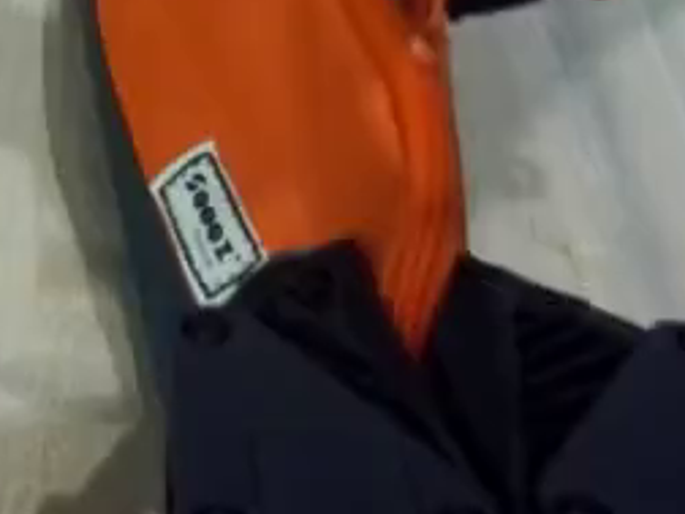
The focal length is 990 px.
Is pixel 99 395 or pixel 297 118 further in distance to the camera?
pixel 99 395

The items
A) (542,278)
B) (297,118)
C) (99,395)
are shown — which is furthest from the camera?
(542,278)

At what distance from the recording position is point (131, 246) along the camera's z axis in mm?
266

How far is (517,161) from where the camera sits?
0.36 m

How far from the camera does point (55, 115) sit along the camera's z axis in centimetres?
28.6

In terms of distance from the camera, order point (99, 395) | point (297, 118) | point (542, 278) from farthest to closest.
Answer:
point (542, 278) → point (99, 395) → point (297, 118)

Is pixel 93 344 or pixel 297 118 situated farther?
pixel 93 344

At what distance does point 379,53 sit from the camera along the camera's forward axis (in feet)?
0.65

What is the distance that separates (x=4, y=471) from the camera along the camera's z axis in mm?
217

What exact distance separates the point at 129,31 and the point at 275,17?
0.138 feet

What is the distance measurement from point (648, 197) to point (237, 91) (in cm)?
20.4

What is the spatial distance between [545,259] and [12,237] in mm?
168

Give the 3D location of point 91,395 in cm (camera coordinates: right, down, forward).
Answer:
(-6.1, 3.4, 23.7)

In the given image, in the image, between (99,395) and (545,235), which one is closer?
(99,395)

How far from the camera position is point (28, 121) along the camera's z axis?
281mm

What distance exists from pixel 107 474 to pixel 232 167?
0.08 meters

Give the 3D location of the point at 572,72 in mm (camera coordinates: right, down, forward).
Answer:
(86, -72, 402)

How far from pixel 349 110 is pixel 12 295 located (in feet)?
0.34

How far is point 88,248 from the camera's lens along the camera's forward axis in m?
0.26

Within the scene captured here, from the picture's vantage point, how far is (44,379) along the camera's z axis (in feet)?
0.77

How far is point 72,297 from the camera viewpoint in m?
0.25

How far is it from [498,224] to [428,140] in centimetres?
14.1

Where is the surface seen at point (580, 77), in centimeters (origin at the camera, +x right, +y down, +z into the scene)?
(8.9, -6.9, 40.2)
